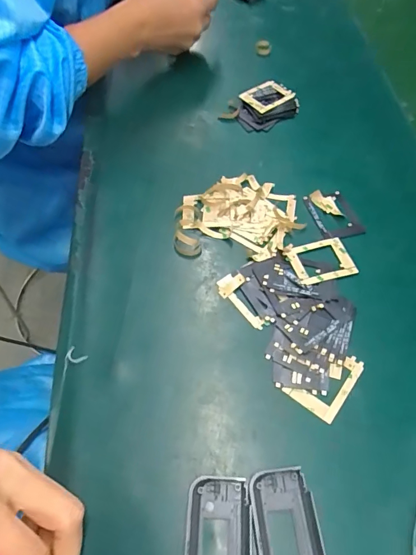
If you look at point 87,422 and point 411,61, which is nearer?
point 87,422

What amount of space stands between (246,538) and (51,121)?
14.61 inches

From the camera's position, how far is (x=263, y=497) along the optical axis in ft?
0.85

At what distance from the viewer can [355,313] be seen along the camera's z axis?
1.093 ft

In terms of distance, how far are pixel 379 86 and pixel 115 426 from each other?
47.6 centimetres

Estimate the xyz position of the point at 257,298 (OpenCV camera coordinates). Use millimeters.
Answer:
(40, 17, 339)

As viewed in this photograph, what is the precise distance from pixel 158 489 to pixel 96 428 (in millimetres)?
57

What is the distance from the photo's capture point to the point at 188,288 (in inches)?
13.65

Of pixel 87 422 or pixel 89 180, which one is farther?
pixel 89 180

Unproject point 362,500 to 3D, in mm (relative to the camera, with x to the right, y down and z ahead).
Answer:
(98, 142, 265)

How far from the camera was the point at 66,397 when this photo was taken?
0.29m

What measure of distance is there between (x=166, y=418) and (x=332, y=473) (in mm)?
116

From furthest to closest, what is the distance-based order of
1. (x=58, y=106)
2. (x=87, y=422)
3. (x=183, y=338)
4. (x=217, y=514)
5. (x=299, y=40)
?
1. (x=299, y=40)
2. (x=58, y=106)
3. (x=183, y=338)
4. (x=87, y=422)
5. (x=217, y=514)

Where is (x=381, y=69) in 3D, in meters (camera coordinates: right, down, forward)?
(0.214, -0.256, 0.512)

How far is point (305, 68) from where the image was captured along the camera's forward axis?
516 mm

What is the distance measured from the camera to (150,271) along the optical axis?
351mm

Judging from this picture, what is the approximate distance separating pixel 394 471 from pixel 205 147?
13.43 inches

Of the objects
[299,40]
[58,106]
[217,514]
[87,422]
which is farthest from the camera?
[299,40]

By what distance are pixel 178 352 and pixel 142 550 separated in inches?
4.95

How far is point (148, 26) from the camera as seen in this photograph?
0.44m

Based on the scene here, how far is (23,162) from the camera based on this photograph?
539mm

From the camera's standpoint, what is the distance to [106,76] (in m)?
0.47

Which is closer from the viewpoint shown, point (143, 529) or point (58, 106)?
point (143, 529)
